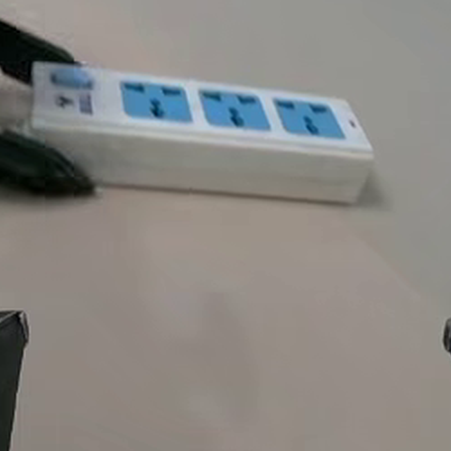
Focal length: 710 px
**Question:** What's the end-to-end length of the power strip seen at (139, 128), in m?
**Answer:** 0.181 m

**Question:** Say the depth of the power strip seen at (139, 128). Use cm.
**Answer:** 34.8 cm

